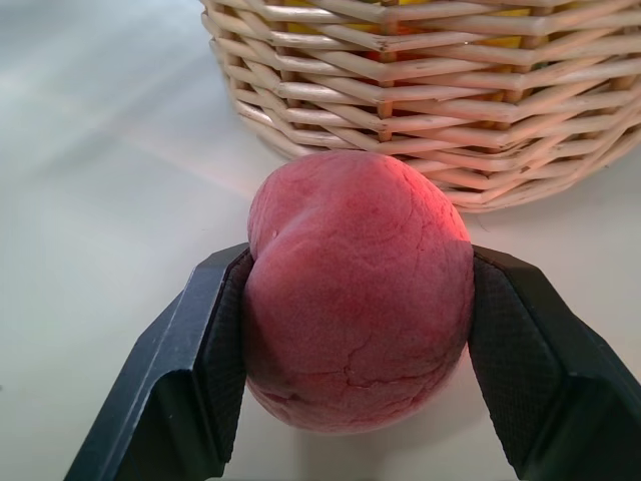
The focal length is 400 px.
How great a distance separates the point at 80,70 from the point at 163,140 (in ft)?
0.28

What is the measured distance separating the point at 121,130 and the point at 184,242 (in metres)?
0.08

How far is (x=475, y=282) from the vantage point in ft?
0.27

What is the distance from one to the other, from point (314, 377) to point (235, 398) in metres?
0.01

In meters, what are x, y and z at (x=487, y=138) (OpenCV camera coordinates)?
(0.048, -0.028, 0.109)

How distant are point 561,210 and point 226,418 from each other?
0.13 m

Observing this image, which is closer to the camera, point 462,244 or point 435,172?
point 462,244

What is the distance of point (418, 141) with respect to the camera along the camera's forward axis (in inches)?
4.56

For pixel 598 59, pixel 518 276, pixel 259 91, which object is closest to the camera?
pixel 518 276

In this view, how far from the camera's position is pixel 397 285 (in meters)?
0.07

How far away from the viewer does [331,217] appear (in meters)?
0.08

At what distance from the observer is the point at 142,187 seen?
6.46 inches

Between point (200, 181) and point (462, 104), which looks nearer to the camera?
point (462, 104)

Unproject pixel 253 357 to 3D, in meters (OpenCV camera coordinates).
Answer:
(-0.012, 0.023, 0.077)

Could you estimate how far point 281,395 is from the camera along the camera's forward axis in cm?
7.8

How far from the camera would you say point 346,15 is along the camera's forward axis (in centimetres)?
9.5

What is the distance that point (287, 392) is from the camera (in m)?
0.08

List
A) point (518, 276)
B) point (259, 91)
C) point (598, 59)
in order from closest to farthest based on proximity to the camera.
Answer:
1. point (518, 276)
2. point (598, 59)
3. point (259, 91)

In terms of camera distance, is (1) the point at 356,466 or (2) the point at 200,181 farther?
(2) the point at 200,181

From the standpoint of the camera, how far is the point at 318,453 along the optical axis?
9.4cm

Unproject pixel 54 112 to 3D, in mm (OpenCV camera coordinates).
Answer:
(-131, -64, 197)

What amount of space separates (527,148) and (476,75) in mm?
31

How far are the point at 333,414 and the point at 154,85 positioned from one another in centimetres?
19.1
